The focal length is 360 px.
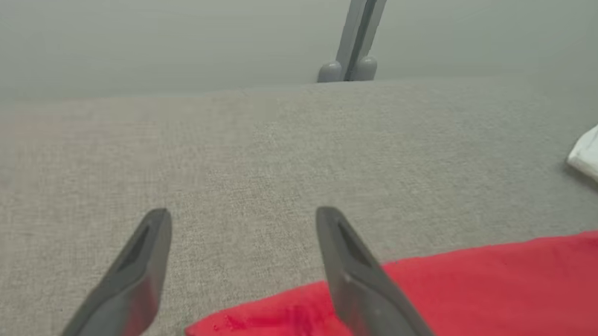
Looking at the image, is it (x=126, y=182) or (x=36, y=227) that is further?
(x=126, y=182)

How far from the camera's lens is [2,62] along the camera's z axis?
18.47 inches

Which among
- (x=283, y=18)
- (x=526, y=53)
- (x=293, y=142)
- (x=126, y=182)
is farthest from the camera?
(x=526, y=53)

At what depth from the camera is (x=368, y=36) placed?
0.66 meters

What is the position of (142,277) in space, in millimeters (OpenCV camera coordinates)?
(-34, 24, 74)

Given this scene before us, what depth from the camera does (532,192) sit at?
24.7 centimetres

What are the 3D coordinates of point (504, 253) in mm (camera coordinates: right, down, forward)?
(104, 44, 193)

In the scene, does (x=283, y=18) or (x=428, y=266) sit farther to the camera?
(x=283, y=18)

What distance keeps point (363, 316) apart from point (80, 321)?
0.182 feet

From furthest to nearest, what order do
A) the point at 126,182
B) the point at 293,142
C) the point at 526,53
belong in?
the point at 526,53 → the point at 293,142 → the point at 126,182

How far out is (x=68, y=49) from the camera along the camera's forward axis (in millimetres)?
492

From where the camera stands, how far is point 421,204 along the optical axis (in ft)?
0.73

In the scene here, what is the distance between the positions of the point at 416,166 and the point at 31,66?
54.1cm

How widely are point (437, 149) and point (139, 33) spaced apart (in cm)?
44.8

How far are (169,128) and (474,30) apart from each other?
66.7 centimetres

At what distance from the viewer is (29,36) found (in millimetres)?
463

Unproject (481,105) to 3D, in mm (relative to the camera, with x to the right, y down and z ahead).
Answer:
(160, -55, 340)

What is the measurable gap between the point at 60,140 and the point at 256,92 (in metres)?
0.16

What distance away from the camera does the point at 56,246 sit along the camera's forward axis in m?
0.17

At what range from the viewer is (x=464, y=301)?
0.17 meters

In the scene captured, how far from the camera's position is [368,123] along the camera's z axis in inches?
11.42

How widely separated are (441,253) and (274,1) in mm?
478
